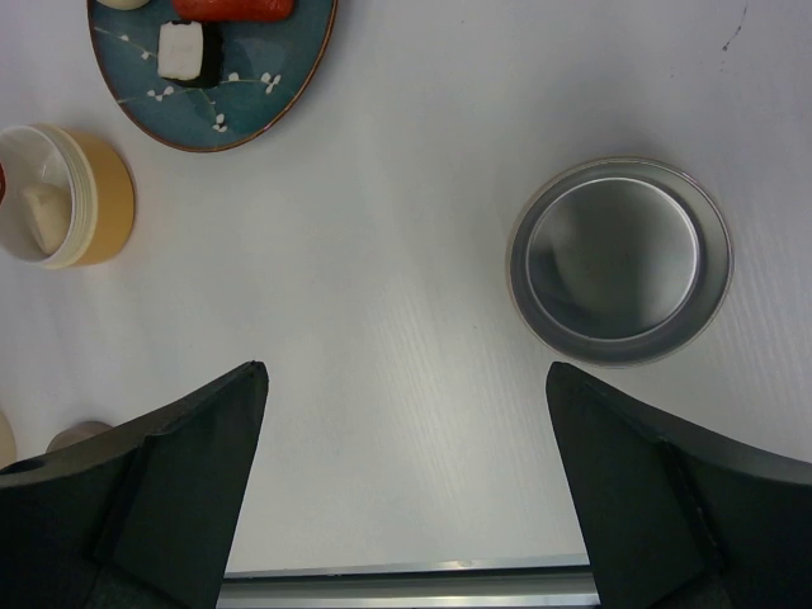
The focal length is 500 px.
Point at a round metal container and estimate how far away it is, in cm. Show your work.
Pixel: (622, 263)
Edges: (509, 261), (731, 261)
Size in pixels = 731 - 509 = 222 px
Real size ≈ 12.3 cm
Depth = focal length * real size / size in pixels = 500 * 12.3 / 222 = 27.7 cm
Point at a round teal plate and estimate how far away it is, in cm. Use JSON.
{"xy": [272, 60], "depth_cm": 35.1}
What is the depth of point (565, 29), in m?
0.297
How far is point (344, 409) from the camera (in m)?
0.385
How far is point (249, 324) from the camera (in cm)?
40.4
